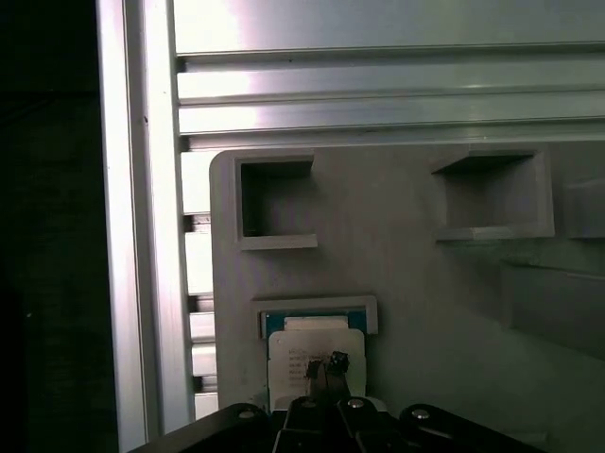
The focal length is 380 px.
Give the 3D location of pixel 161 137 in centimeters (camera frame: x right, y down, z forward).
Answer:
(-7.0, -4.7, 18.6)

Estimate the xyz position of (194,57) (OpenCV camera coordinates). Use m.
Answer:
(-0.054, -0.088, 0.188)

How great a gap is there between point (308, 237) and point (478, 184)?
9.8 cm

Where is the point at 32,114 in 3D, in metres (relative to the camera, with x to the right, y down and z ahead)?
(-0.727, -0.317, 1.001)

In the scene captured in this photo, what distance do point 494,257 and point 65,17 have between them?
1244mm

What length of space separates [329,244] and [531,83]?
137 millimetres

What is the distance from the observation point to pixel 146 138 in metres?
0.19

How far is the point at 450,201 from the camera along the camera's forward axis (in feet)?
0.60

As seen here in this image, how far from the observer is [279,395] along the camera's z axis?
0.16 meters

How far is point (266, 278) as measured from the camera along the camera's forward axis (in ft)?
0.59

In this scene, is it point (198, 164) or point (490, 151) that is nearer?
point (490, 151)

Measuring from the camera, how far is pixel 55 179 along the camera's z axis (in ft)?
3.29

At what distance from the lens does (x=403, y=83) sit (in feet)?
0.63

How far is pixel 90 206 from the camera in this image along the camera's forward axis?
1.00 m

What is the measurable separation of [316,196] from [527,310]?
0.11 m

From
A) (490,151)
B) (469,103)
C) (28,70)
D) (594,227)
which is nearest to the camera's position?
(490,151)

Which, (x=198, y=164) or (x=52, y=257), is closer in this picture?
(x=198, y=164)

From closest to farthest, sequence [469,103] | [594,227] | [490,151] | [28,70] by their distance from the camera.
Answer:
[490,151], [594,227], [469,103], [28,70]

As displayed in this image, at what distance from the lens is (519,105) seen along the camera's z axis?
194 mm

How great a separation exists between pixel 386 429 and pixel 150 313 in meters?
0.13

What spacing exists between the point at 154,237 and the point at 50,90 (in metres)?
1.09

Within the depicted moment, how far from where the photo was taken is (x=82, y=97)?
1.00 metres

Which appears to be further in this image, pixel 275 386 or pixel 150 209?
pixel 150 209
